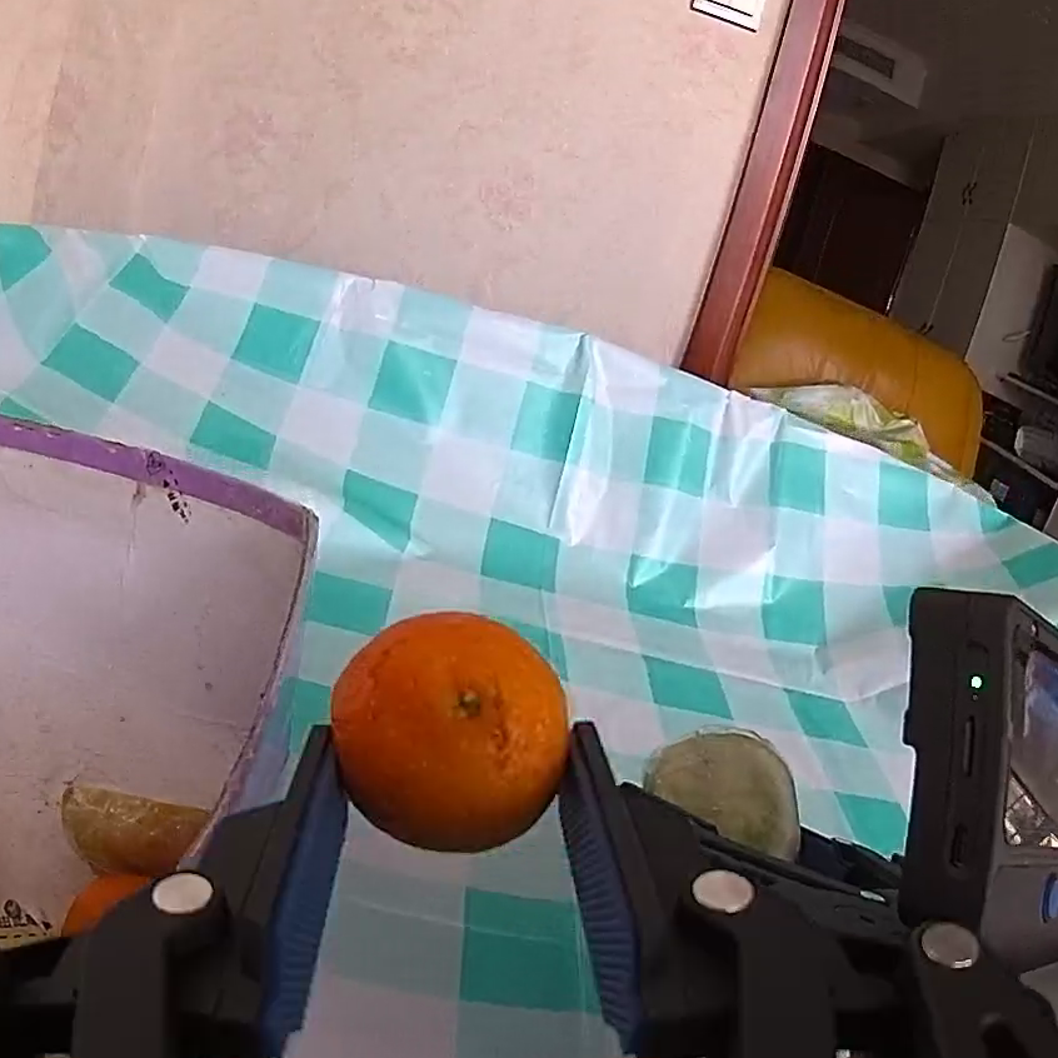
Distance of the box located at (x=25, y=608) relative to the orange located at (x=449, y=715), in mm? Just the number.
303

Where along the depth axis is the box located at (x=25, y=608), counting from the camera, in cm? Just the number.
32.7

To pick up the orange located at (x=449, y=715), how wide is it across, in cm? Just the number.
3.4

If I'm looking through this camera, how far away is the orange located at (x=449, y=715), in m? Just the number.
0.105

